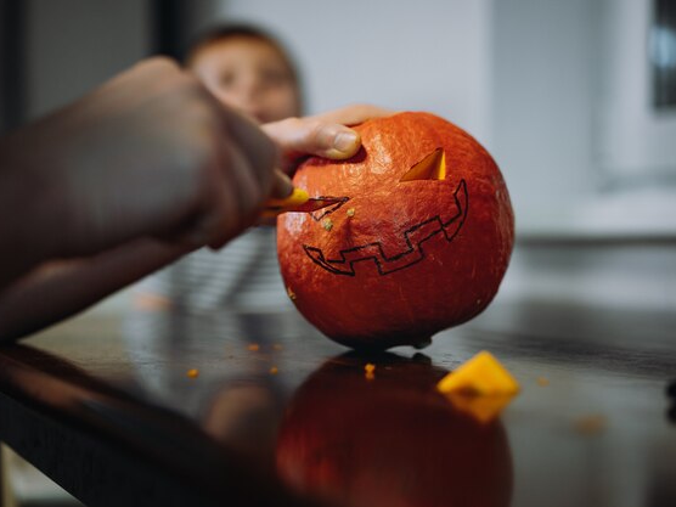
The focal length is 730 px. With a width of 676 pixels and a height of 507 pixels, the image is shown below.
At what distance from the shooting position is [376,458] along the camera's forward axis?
0.30 metres

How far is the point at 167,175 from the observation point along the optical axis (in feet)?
1.10

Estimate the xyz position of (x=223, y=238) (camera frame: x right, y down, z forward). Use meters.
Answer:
(-0.07, -0.01, 0.47)

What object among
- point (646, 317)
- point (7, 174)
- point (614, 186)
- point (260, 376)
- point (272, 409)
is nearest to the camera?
point (7, 174)

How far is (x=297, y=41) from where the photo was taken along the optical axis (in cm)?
233

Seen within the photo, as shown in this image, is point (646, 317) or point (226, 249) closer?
point (646, 317)

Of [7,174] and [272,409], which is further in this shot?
[272,409]

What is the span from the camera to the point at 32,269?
1.13ft

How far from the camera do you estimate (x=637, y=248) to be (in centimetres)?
140

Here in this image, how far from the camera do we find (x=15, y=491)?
1051 millimetres

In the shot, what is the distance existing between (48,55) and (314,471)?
266cm

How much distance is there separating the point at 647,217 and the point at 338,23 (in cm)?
115

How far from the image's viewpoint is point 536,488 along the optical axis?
26 cm

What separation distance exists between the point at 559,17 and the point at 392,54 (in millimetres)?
474

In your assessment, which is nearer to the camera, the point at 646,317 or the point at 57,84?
the point at 646,317

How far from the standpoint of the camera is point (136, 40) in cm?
272

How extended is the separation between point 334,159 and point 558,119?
121 centimetres

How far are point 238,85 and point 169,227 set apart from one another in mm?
1635

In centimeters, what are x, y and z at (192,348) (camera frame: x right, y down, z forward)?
(-13, 8, 65)

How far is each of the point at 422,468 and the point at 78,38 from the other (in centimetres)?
270

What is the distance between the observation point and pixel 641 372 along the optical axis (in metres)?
0.50

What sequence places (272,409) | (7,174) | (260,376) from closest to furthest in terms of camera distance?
(7,174)
(272,409)
(260,376)

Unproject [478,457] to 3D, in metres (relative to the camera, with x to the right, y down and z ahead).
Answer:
(0.06, 0.08, 0.30)
